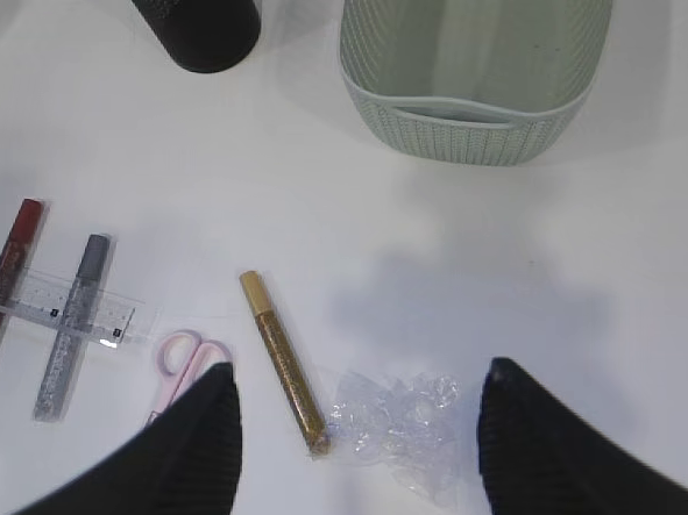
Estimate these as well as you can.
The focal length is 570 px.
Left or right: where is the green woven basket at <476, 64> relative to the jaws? Right
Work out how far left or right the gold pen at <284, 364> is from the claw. Left by 4.2 centimetres
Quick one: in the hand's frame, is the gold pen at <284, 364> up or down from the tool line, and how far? Down by 14.0 centimetres
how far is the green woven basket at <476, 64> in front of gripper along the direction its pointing 33.8 centimetres
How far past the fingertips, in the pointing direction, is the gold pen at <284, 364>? 20.4 centimetres
